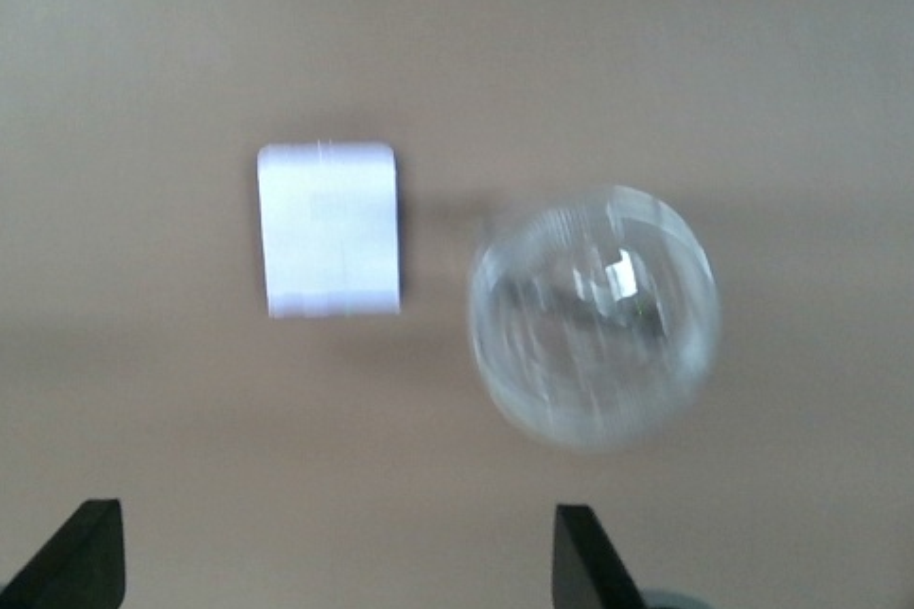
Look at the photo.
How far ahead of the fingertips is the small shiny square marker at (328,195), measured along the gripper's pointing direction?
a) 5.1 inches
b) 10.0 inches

b

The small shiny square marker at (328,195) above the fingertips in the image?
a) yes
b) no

a

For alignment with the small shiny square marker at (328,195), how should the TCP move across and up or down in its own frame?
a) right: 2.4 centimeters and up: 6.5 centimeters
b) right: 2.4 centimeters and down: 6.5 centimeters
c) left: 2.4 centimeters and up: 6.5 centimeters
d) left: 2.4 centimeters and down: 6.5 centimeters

c

